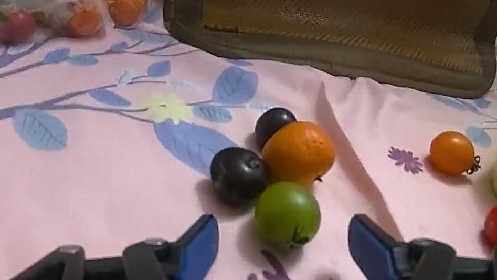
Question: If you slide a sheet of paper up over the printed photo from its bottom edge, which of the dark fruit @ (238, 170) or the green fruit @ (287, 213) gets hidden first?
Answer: The green fruit

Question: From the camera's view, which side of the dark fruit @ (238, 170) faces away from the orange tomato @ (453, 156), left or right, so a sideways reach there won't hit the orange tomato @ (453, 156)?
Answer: Left

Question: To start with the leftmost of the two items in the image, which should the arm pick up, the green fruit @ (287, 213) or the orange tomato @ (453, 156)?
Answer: The green fruit

